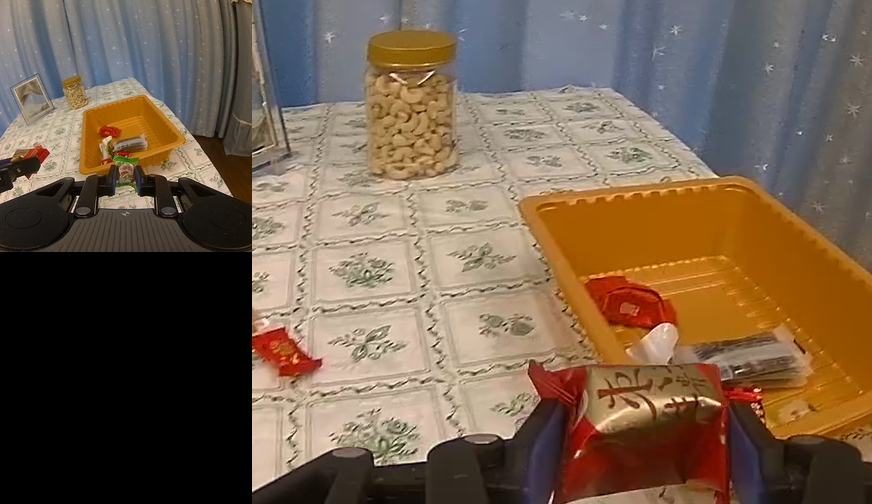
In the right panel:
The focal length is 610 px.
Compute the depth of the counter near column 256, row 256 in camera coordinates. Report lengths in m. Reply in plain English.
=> The range from the camera to the counter near column 256, row 256 is 0.474 metres.
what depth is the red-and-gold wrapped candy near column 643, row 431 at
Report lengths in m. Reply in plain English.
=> The camera is separated from the red-and-gold wrapped candy near column 643, row 431 by 0.135 metres.
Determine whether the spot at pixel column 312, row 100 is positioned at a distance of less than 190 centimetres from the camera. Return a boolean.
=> true
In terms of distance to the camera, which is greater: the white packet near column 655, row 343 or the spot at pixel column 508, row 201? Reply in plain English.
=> Measured from the camera, the farther of the white packet near column 655, row 343 and the spot at pixel column 508, row 201 is the spot at pixel column 508, row 201.
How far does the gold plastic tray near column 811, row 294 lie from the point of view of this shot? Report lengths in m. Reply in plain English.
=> From the viewpoint of this photo, the gold plastic tray near column 811, row 294 is 0.432 metres away.
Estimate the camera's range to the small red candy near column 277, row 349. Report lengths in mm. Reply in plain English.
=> The camera is separated from the small red candy near column 277, row 349 by 364 millimetres.
